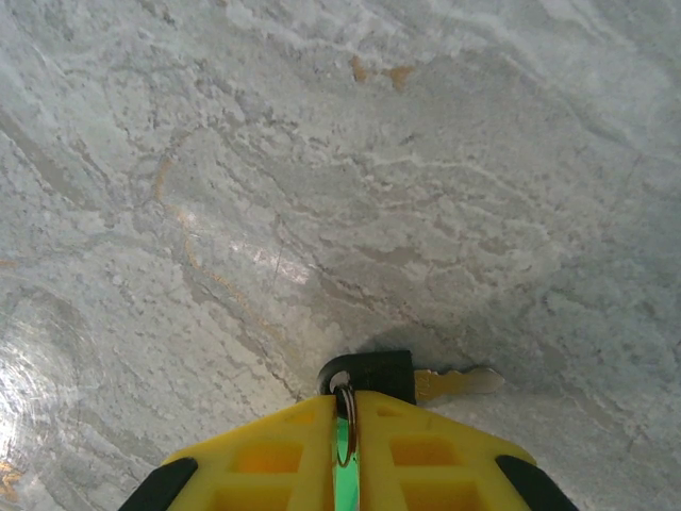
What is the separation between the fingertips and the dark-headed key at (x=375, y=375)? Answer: About 1.1 cm straight-line.
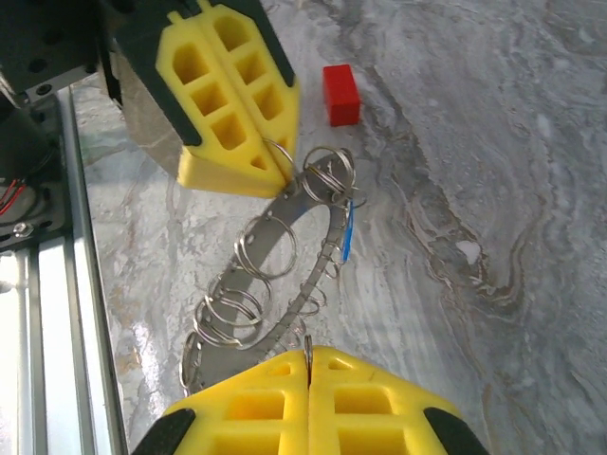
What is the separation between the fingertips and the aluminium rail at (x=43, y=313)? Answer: About 29.0 cm straight-line.
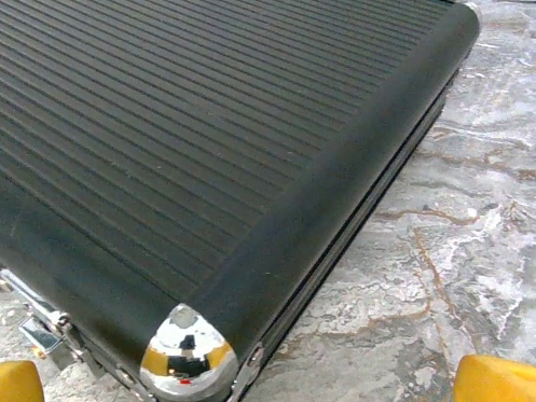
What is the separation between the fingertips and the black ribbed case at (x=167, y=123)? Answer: About 7.8 cm straight-line.
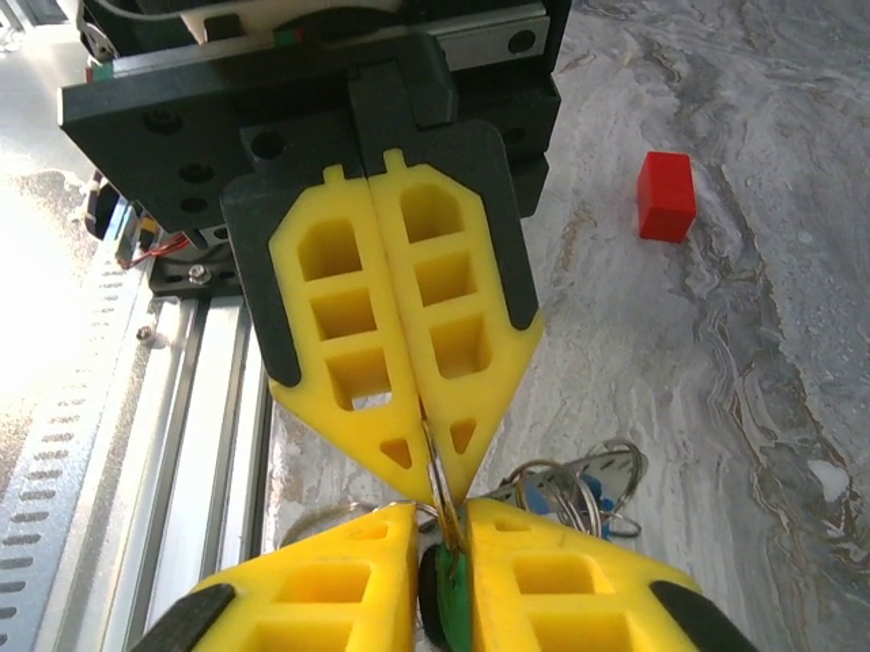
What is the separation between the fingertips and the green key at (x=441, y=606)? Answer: About 1.3 cm straight-line.
